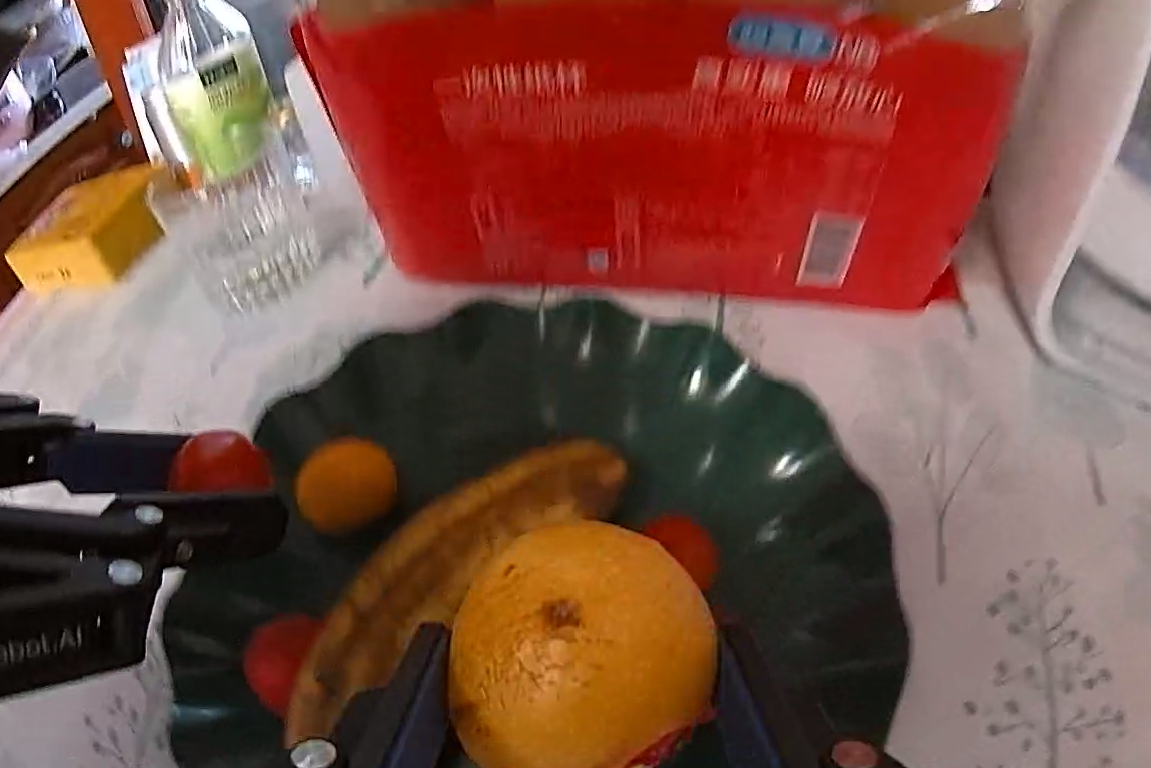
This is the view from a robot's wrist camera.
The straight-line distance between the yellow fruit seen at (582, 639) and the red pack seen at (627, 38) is 0.180 meters.
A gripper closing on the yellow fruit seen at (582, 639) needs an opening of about 0.051 meters.
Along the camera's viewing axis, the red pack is 0.161 meters out.
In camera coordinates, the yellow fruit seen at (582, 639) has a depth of 0.097 meters.
